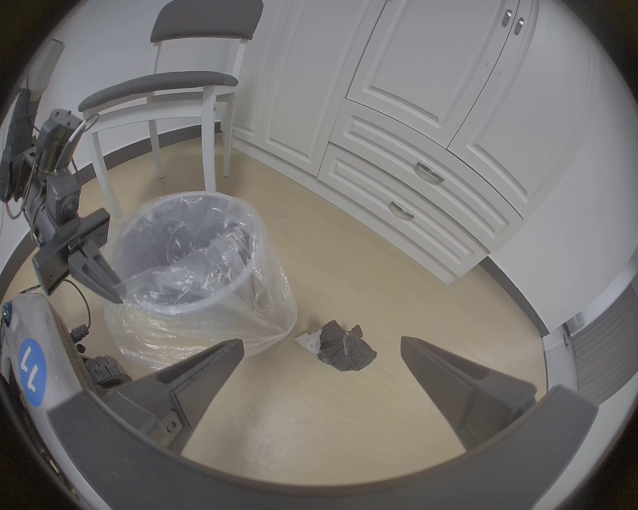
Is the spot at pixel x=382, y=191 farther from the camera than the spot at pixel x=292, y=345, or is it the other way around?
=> spot at pixel x=382, y=191
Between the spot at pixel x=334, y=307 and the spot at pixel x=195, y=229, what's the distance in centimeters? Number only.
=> 39.4
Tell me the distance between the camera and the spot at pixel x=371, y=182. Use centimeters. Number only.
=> 64.4
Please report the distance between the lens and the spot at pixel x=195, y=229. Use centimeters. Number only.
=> 27.9
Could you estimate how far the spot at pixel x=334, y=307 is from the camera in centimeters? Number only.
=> 47.9
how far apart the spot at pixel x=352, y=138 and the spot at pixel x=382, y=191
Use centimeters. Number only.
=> 23.5
